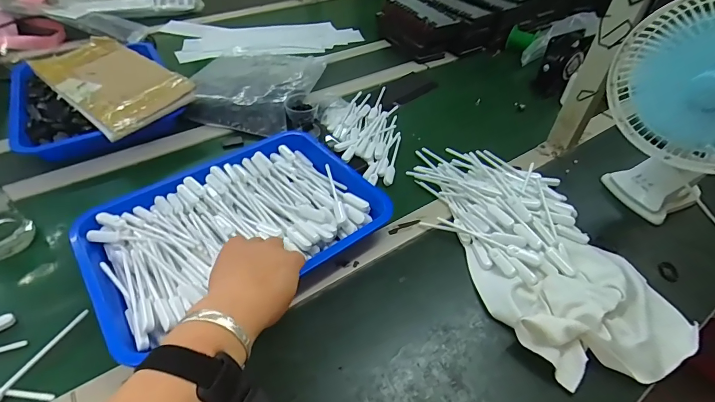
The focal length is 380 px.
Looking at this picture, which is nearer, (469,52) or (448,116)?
(448,116)

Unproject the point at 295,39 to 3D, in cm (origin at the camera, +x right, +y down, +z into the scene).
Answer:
(-16.9, -43.7, 102.6)

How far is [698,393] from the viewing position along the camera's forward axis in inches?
42.15

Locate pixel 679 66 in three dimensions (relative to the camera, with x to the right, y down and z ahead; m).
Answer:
(0.409, -0.171, 0.480)

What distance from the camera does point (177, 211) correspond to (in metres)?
0.529

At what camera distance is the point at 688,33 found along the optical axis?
0.450 metres

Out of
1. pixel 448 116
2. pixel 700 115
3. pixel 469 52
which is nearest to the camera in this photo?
pixel 700 115

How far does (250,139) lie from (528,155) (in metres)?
0.517

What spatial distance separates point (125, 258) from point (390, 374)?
0.351 metres

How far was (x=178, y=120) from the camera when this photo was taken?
69.9cm

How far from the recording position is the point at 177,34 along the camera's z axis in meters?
1.029

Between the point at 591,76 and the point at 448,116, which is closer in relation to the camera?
the point at 591,76

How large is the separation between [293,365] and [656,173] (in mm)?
569

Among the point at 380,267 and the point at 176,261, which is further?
the point at 380,267

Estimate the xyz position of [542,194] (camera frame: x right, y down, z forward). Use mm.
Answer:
(273, -10, 557)

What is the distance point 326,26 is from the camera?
1109 millimetres

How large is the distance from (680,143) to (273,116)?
2.136 feet

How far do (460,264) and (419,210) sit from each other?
0.111 m

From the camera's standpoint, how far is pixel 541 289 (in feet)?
1.510

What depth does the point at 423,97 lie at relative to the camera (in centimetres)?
84.8

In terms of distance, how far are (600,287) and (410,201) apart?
0.904 feet

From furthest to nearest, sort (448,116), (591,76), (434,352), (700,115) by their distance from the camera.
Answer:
1. (448,116)
2. (591,76)
3. (700,115)
4. (434,352)

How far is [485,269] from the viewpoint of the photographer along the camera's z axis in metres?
0.497
